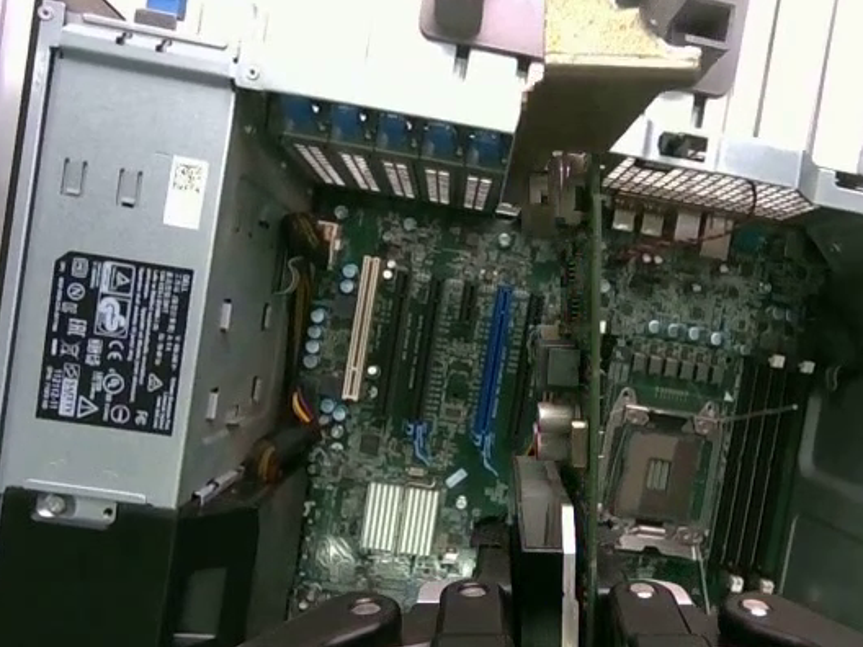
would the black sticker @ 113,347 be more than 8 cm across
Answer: Nope
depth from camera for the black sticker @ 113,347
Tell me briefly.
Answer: 24.0 cm.
